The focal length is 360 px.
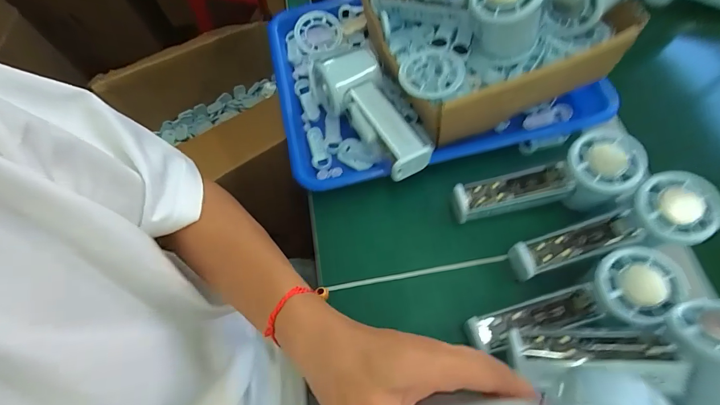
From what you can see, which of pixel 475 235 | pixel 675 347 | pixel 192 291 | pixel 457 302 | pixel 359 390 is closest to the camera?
pixel 359 390

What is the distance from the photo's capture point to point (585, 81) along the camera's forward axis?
349 millimetres

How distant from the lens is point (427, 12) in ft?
1.102

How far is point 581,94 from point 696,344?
0.836ft

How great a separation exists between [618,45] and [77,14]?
1.674 m

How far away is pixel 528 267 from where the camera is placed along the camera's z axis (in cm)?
30.0

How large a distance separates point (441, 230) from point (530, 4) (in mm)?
215

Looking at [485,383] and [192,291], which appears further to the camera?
[192,291]

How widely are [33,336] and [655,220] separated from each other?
1.329 feet

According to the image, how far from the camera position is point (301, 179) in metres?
0.352

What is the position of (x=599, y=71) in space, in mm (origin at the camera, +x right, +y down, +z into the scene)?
(224, -123, 332)

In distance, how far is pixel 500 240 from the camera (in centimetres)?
36.5

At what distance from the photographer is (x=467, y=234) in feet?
1.220

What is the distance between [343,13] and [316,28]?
0.038 m

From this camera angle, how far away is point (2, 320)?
0.152 metres

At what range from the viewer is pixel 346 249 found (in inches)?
15.40

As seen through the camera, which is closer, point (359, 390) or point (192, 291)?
point (359, 390)

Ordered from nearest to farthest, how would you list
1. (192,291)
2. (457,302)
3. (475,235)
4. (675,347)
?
1. (675,347)
2. (192,291)
3. (457,302)
4. (475,235)

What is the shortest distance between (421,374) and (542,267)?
0.168 m

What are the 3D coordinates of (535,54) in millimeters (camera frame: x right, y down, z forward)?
(167, -141, 337)

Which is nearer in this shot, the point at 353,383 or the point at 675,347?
the point at 353,383

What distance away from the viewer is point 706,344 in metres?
0.211

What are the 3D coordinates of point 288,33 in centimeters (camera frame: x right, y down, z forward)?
(-8.9, -21.0, 44.2)
